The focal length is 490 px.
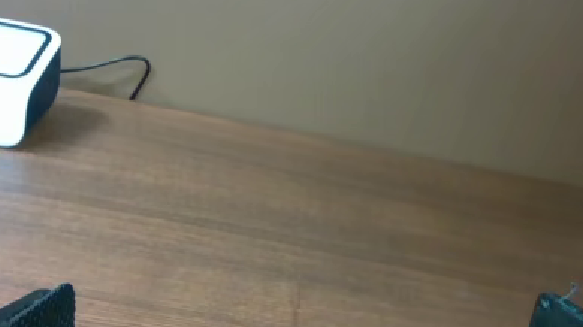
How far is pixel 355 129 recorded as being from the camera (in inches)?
25.69

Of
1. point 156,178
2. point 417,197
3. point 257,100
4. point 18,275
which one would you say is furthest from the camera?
point 257,100

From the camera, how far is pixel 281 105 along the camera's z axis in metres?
0.633

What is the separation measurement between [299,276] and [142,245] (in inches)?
5.01

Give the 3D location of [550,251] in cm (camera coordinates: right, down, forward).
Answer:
(27.9, 9.4, 52.1)

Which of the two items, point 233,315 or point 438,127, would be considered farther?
point 438,127

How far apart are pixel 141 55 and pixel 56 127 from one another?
141mm

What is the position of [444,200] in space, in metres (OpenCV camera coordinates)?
(0.179, 0.043, 0.569)

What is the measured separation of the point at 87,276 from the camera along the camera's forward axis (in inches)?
13.66

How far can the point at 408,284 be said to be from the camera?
1.379 ft

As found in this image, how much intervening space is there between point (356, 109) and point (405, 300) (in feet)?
0.987

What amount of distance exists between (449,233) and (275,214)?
185 millimetres

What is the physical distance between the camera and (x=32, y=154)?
0.463 metres

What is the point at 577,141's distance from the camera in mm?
671

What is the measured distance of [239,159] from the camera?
54.5 centimetres

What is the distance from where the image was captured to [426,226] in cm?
50.8

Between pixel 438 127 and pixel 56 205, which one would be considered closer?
pixel 56 205

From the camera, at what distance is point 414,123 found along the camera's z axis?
65.1cm

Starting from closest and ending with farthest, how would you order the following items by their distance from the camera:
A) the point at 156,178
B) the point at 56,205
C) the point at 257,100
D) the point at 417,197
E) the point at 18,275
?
the point at 18,275, the point at 56,205, the point at 156,178, the point at 417,197, the point at 257,100

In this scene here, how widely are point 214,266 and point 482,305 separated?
228 millimetres

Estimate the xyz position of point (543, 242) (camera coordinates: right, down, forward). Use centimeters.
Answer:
(27.9, 8.7, 53.7)

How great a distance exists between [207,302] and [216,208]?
119mm

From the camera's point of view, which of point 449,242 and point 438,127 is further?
point 438,127
